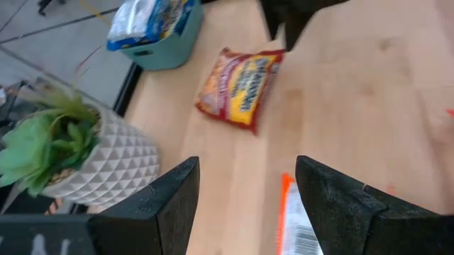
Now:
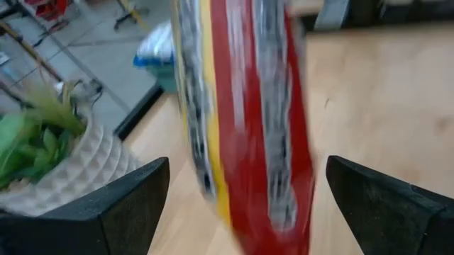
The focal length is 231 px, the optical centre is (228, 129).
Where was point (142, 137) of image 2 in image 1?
[139, 116]
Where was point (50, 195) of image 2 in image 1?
[92, 177]
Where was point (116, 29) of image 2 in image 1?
[44, 14]
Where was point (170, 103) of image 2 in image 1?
[152, 79]
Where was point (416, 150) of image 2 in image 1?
[371, 69]
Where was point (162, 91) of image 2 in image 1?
[141, 69]
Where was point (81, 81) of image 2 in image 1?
[25, 82]
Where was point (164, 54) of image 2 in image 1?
[138, 30]
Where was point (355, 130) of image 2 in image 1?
[323, 64]
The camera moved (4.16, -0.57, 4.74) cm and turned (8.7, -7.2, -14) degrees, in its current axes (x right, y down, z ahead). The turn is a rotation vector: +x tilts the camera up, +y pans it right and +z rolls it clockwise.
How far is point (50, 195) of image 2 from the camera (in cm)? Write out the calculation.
Same point in image 1: (92, 177)
Lens distortion: small
Without the rotation = (92, 177) rotated by (-8.7, 7.2, 14) degrees = (114, 180)
Disparity in x = 114 − 50 = 64 px
Pixels from centre = 114 − 228 = -114 px
Depth = (focal length × move right − pixels from centre × move ahead) ÷ disparity = (231 × 4.16 − (-114) × 4.74) ÷ 64 = (960.96 − (-540.36)) ÷ 64 = 1501.32 ÷ 64 = 23.5 cm
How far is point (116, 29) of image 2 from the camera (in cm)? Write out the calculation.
Same point in image 1: (44, 14)
Lens distortion: small
Without the rotation = (44, 14) rotated by (-8.7, 7.2, 14) degrees = (121, 30)
Disparity in x = 121 − 116 = 5 px, too small to triangulate
Depth by eye ≈ 398.7 cm
